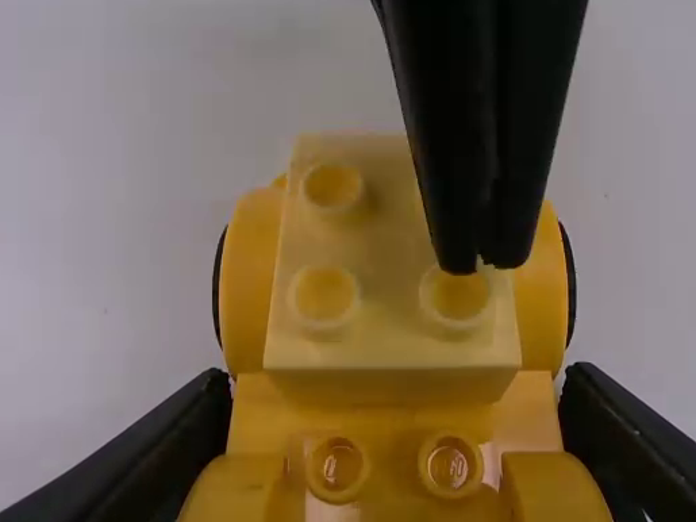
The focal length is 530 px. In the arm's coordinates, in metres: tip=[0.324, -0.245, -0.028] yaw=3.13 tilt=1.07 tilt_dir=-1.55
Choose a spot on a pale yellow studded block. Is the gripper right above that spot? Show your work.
Pale yellow studded block: at (372, 349)
Spot straight below the gripper: (399, 396)
Gap right in the picture ≈ -0.002 m
Gap up in the picture ≈ -0.003 m
Picture right, in the arm's axes = (cos(yaw), sin(yaw)) = (cos(3.13), sin(3.13)) = (-1.000, 0.012)
Picture up, in the arm's axes = (-sin(yaw), cos(yaw)) = (-0.012, -1.000)
Move = gap right × picture right + gap up × picture up = -0.002 × (-1.000, 0.012) + (-0.003) × (-0.012, -1.000) = (0.002, 0.003) m
New position = tip + move = (0.324, -0.245) + (0.002, 0.003) = (0.326, -0.242) m
Distance to move = √(0.002² + 0.003²) = 0.004 m
Lined up (within 0.02 m)? 0.004 < 0.02, so yes
